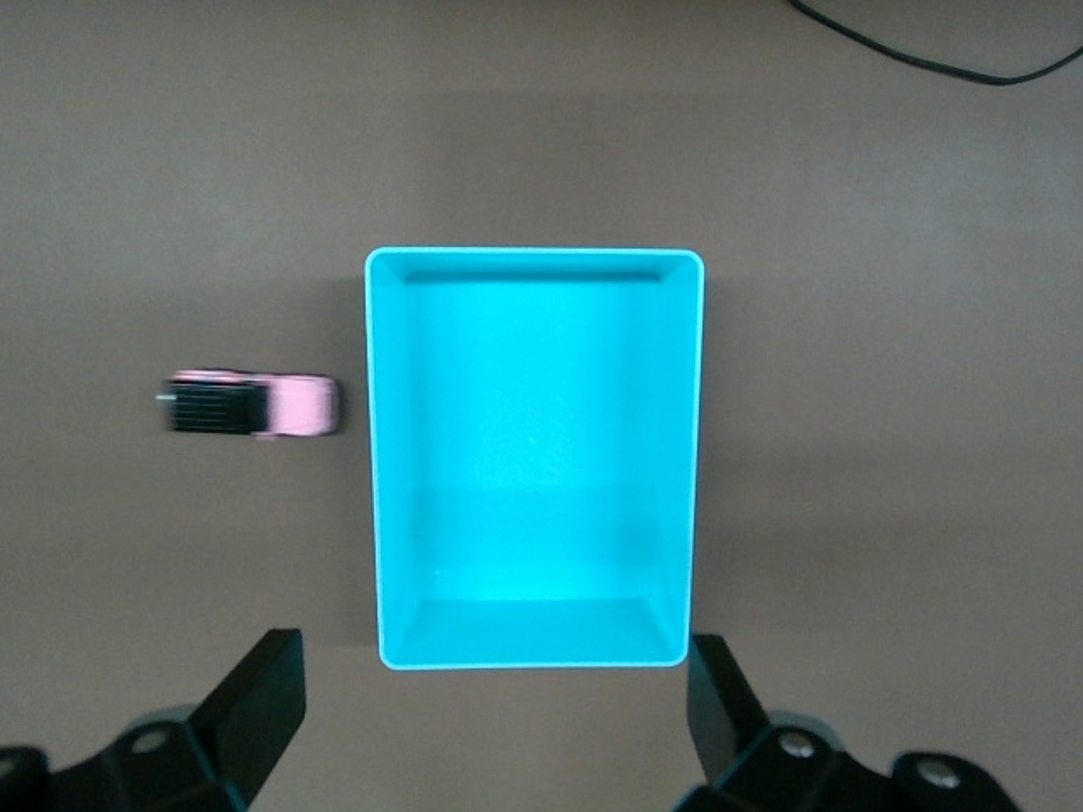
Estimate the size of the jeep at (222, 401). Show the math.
Physical size ≈ 14.5 cm
Edge pixels: (156, 398), (338, 408)
Apparent size = sqrt((338 - 156)^2 + (408 - 398)^2) = 182 px
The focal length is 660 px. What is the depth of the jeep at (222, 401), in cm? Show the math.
Depth = focal length * physical size / apparent size = 660 * 14.5 / 182 = 52.6 cm
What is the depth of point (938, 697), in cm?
62.9
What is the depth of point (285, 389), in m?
0.53
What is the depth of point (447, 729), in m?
0.62
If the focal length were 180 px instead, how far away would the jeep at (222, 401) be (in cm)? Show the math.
Depth = focal length * physical size / apparent size = 180 * 14.5 / 182 = 14.3 cm
